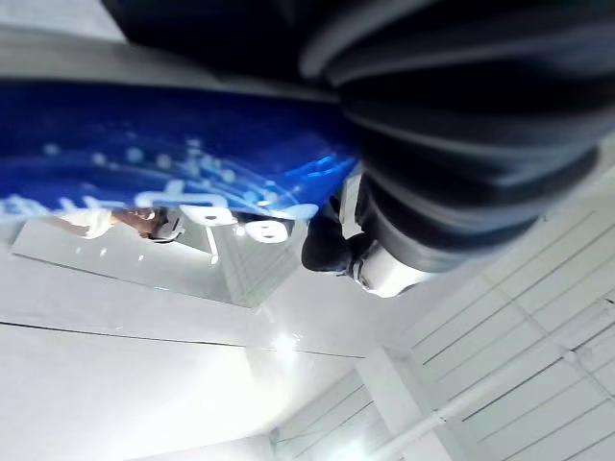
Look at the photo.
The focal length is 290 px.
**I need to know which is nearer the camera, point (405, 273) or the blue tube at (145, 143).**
the blue tube at (145, 143)

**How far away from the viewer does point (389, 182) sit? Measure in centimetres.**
~6.9 cm

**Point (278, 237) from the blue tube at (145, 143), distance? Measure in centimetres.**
~9.3 cm

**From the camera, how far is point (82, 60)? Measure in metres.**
~0.046 m

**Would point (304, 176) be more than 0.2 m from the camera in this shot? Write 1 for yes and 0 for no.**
0

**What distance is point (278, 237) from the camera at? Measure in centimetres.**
~15.3 cm

